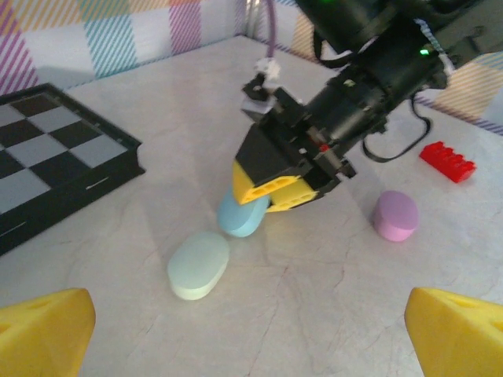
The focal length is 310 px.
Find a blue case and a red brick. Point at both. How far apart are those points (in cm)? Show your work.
Blue case: pixel (240, 218), depth ≈ 28.2 cm
Red brick: pixel (448, 161), depth ≈ 41.6 cm
Offset in the image plane ≈ 28.8 cm
Depth offset = 41.6 - 28.2 = 13.4 cm
Total distance = √(offset in the image plane² + depth offset²) = √(28.8² + 13.4²) = 31.8 cm
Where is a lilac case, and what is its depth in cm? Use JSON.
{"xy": [394, 214], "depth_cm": 31.9}
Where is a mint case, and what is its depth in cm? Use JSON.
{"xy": [198, 265], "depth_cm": 24.8}
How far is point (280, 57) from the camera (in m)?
0.67
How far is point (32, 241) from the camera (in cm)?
27.3
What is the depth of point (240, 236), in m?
0.29
